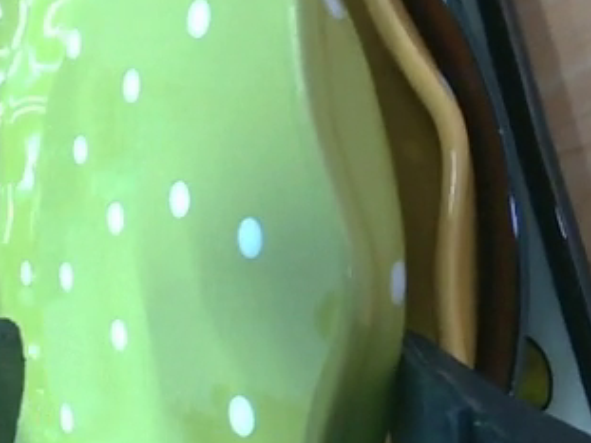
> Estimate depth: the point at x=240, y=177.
158 mm
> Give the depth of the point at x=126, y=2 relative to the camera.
186 mm
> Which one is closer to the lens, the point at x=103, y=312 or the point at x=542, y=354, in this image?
the point at x=542, y=354
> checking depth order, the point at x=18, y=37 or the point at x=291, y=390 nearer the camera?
the point at x=291, y=390
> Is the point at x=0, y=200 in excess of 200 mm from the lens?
yes
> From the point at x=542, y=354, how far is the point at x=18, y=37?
160 mm
